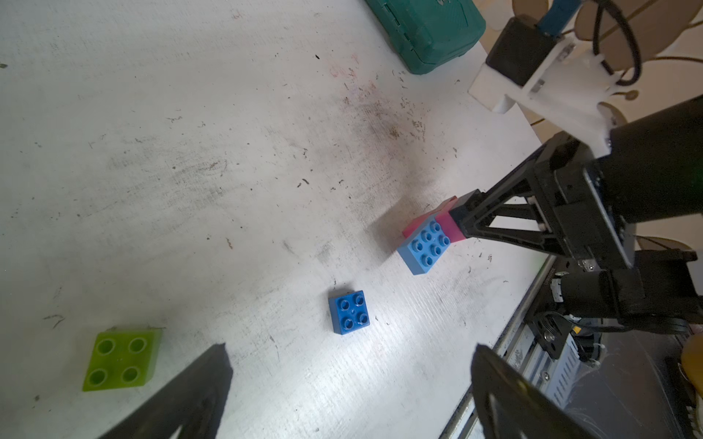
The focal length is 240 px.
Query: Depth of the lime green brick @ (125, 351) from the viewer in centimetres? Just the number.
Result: 16.0
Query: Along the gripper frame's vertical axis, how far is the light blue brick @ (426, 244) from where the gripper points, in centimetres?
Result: down 4.3
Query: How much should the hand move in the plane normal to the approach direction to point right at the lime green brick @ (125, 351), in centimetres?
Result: left 14.7 and down 5.7
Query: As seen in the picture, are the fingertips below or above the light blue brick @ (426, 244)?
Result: below
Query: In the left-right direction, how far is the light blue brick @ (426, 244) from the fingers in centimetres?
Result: right 7.6
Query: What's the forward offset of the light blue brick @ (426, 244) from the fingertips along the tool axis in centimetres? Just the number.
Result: 14.5
